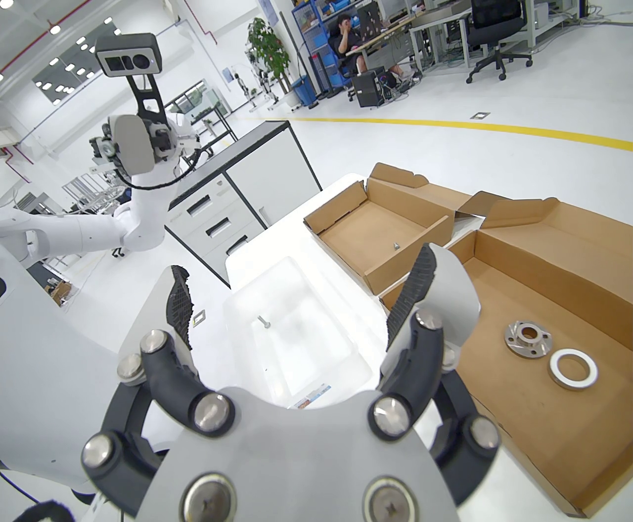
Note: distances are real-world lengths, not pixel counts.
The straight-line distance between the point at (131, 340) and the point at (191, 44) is 6.43m.
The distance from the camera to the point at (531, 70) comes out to 2.13m.
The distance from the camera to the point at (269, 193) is 1.20m.
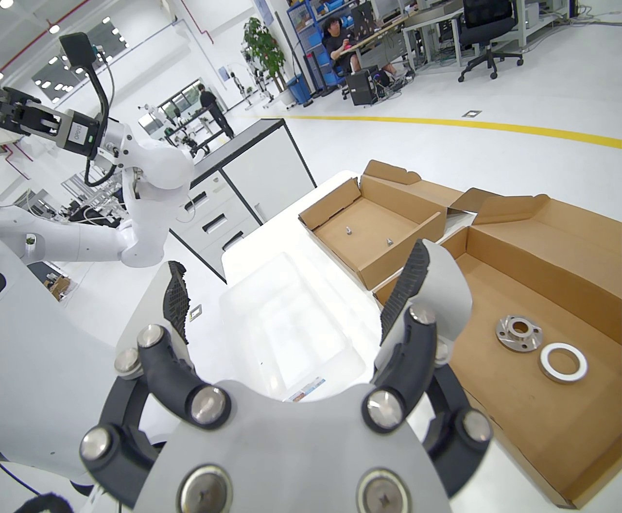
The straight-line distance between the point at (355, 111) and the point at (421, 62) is 1.49m.
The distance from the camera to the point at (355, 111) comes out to 3.44m.
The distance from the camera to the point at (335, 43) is 3.75m.
